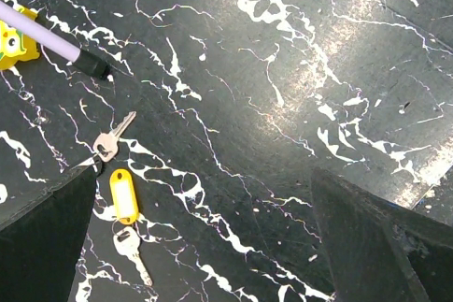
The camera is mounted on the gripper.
If this photo were flipped vertically, which side would the silver key at pixel (127, 240) be on, right or left? left
On which side of the silver key at pixel (127, 240), right or left as the camera sees it, should a brace go so it doesn't tip when the gripper pulls it sideways? right
